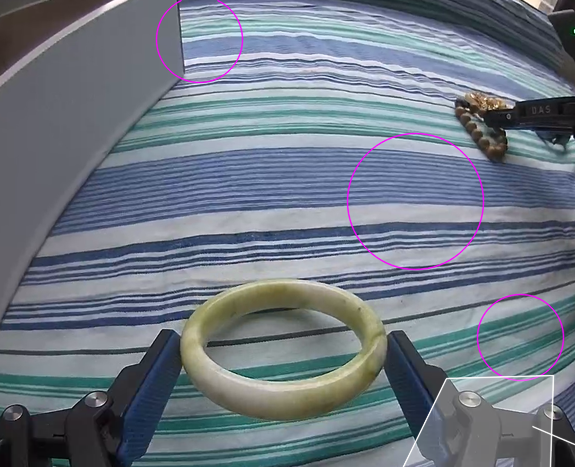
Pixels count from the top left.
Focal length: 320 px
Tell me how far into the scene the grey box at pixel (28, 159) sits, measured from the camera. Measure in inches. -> 5.2
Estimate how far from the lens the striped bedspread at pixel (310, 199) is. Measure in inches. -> 7.7
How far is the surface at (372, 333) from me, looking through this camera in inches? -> 4.4
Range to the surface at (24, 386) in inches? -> 4.4
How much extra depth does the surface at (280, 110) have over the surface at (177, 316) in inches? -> 3.7
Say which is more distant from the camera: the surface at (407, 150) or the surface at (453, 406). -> surface at (407, 150)
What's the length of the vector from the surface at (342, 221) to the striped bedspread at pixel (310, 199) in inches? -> 1.0
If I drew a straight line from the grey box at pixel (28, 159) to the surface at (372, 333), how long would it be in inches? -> 7.9
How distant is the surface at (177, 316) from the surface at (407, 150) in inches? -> 8.0
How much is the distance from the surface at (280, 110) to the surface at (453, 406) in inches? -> 9.1
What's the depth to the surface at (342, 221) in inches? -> 7.4
